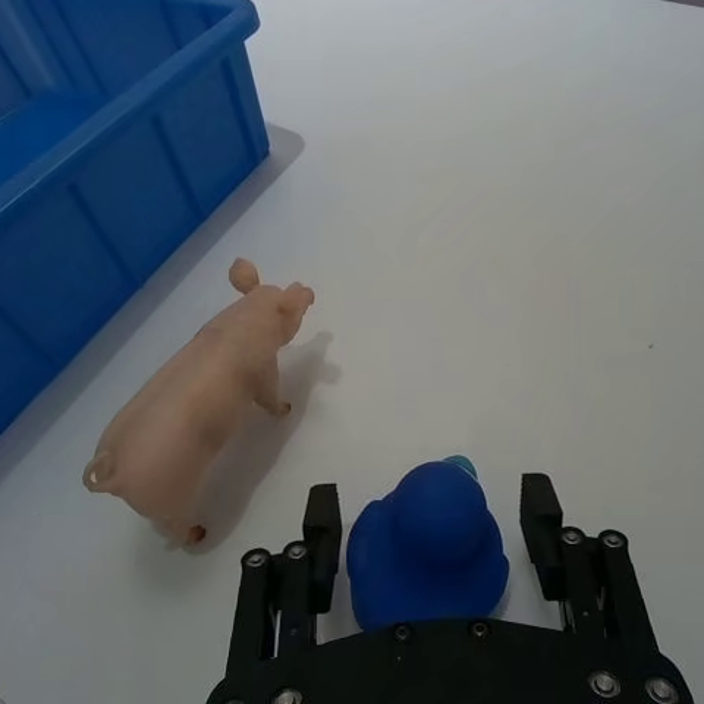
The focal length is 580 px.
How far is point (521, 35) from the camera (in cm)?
36.9
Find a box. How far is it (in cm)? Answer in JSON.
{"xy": [107, 110], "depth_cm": 20.9}
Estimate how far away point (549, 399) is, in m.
0.22
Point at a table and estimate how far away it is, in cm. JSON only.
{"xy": [607, 220], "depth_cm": 27.0}
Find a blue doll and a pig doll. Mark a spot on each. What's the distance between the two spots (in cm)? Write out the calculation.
Blue doll: pixel (430, 555), depth ≈ 15.4 cm
Pig doll: pixel (188, 417), depth ≈ 16.4 cm
Gap across the image ≈ 7.7 cm
Depth gap = 16.4 - 15.4 = 1.0 cm
Straight-line distance = sqrt(gap across the image^2 + depth gap^2) = sqrt(7.7^2 + 1.0^2) = 7.8 cm
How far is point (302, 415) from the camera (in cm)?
21.6
